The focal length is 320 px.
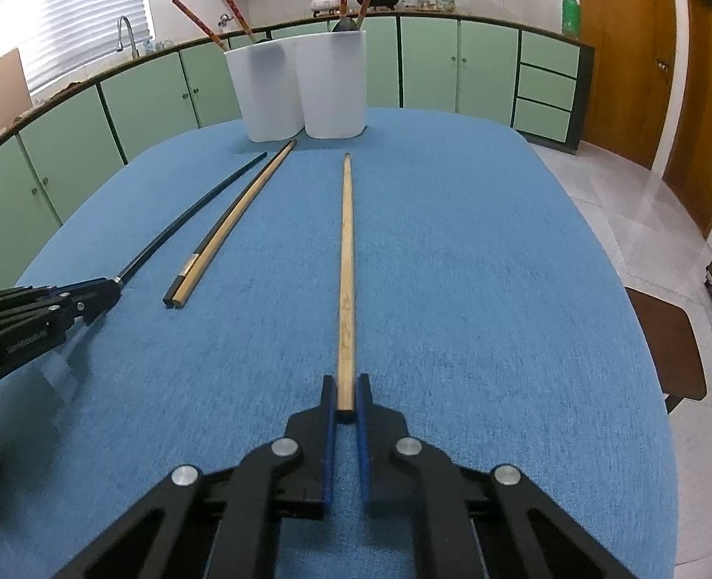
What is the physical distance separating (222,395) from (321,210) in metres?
0.14

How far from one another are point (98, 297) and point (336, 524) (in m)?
0.19

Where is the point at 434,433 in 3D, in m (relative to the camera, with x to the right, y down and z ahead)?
(0.030, 0.054, 0.110)

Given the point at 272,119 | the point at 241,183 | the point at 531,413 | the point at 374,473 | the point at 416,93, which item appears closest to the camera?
the point at 374,473

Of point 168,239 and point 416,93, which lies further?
point 416,93

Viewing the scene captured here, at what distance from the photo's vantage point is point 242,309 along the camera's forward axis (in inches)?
6.29

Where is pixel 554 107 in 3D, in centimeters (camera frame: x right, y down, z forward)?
(120.5, -112.1, 142.7)

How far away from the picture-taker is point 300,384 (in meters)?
0.13

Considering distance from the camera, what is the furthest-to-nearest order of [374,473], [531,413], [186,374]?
[186,374]
[531,413]
[374,473]

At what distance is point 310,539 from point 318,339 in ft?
0.28

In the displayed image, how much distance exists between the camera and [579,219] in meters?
0.21

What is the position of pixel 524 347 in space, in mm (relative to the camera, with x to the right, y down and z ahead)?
(80, 26, 134)

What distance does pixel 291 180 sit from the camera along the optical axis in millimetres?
259

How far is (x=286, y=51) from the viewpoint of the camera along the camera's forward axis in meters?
0.25

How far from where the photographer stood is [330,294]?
163mm

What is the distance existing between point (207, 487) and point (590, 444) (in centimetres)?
14.2

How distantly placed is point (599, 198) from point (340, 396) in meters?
1.72

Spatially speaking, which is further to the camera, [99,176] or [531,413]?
[99,176]

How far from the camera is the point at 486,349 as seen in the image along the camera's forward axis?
135mm

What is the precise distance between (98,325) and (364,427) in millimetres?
186

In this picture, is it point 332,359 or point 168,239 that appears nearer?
point 332,359

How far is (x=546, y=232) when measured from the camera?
7.65 inches

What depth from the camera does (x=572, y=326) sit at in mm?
139
